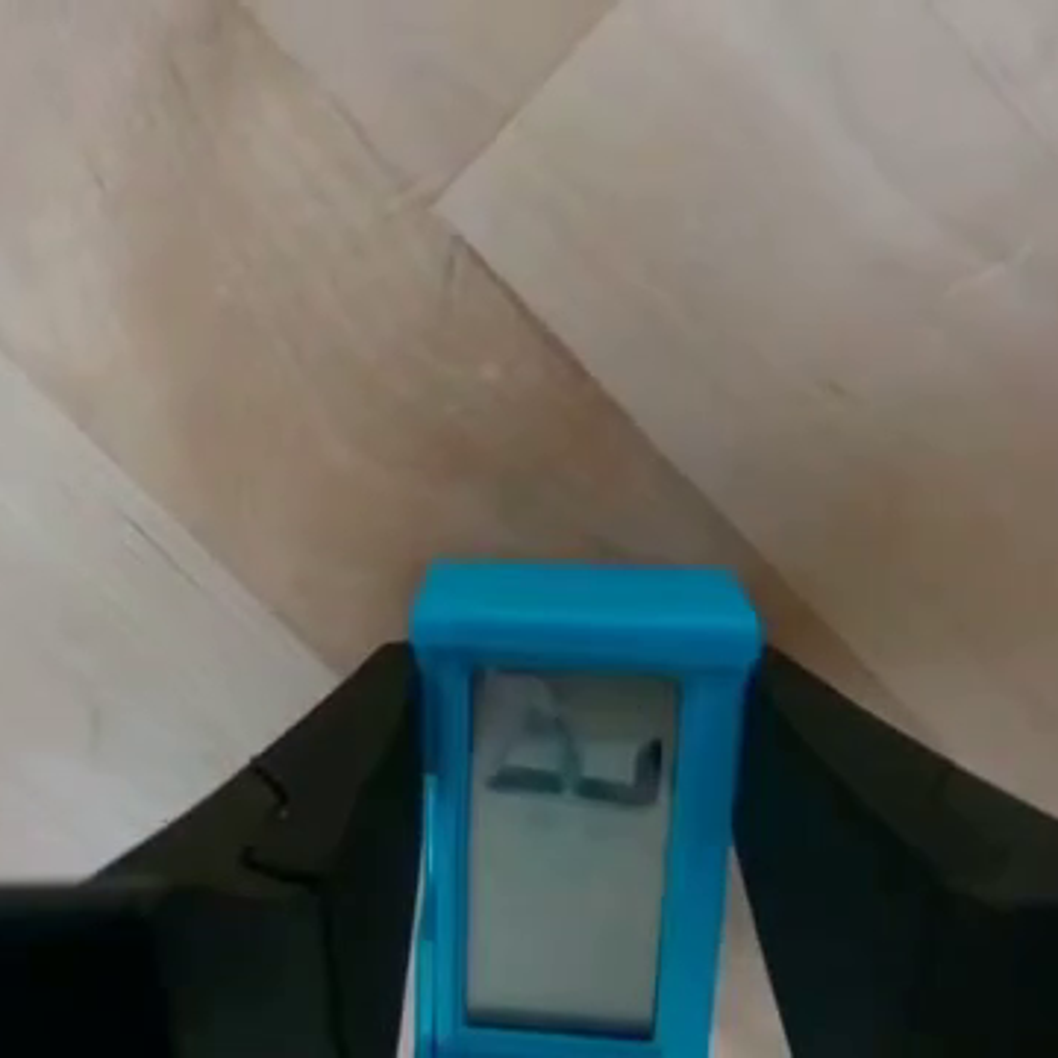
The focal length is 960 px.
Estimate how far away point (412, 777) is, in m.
0.087
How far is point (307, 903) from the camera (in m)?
0.057
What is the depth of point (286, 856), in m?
0.061
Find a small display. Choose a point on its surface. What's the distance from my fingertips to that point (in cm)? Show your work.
Where the fingertips would meet: pixel (586, 684), depth ≈ 10.9 cm
Small display: pixel (571, 730), depth ≈ 9.7 cm
Forward = object depth - fingertip depth = 9.7 - 10.9 = -1.2 cm
Right of the fingertips ≈ -0.3 cm
Down from the fingertips ≈ 0.3 cm
Distance = √(forward² + right² + down²) = √((-1.2)² + (-0.3)² + 0.3²) = 1.3 cm
